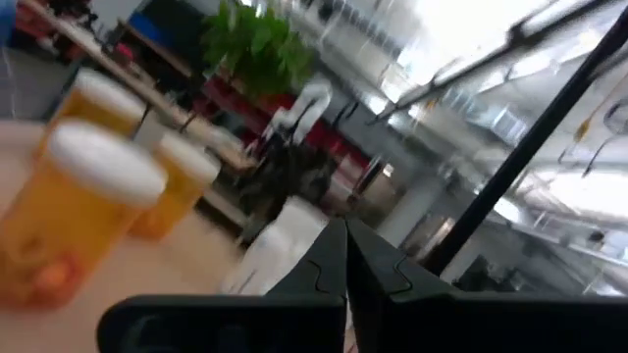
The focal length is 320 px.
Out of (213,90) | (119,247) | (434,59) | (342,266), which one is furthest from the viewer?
(213,90)

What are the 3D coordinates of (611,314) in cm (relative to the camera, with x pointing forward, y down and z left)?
(3.5, 1.5, -3.2)

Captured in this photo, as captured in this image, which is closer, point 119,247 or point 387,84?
point 119,247

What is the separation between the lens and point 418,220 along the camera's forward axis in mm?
5007

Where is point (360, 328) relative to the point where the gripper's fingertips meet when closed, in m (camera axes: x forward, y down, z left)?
(-0.030, 0.019, -0.001)

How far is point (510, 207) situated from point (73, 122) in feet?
16.430

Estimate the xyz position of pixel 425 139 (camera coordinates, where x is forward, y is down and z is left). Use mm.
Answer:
(4842, -605, -1668)

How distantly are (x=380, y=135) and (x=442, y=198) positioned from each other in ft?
4.549

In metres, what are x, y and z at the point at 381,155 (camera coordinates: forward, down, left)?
(4.755, -0.358, -0.974)

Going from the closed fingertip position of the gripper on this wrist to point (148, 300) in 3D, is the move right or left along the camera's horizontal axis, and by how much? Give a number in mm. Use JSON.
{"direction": "left", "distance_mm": 28}

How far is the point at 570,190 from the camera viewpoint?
3871 mm

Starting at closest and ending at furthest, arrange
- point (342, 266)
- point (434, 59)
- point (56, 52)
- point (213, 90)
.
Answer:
1. point (342, 266)
2. point (434, 59)
3. point (213, 90)
4. point (56, 52)

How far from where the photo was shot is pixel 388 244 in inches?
3.27

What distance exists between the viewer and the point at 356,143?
460.7 centimetres

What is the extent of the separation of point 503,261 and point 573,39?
10.289ft

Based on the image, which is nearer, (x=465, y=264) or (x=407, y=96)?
(x=407, y=96)

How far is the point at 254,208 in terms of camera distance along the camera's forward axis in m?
0.639

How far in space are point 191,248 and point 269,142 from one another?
8.084 feet

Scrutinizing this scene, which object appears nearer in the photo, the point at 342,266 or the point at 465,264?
the point at 342,266

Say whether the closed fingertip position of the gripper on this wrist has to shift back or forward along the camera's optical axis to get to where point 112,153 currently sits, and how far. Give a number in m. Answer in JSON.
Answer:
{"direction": "forward", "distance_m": 0.020}

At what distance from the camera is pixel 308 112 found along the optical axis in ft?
8.383

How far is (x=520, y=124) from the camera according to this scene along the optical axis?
381.4 centimetres

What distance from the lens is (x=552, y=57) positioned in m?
2.711

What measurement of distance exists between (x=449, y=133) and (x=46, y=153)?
4927mm

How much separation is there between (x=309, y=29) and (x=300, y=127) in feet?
6.735

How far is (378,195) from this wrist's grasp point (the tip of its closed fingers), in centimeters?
482.3

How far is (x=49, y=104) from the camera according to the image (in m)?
2.521
